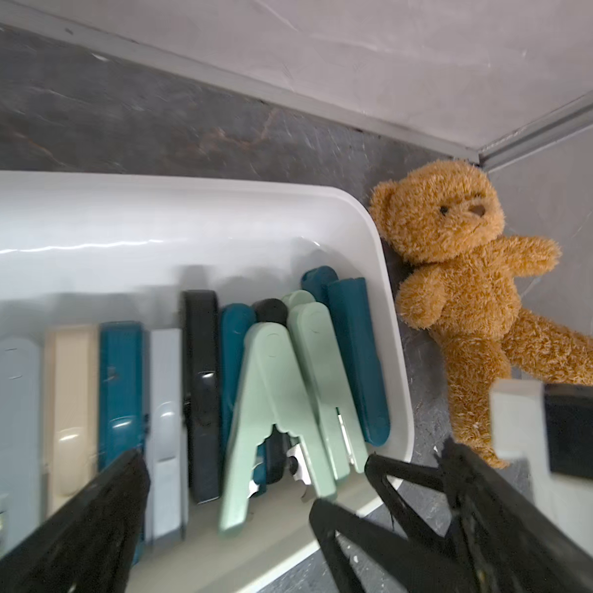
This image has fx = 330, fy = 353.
Q1. Left or right: where is the brown teddy bear @ 437,215 relative to the jaws? Reply in plain English.
A1. I'd say right.

Q2. How far ahead along the tool axis is the brown teddy bear @ 437,215 from the TCP (cm)? Reply in plain English.
A2. About 28.5 cm.

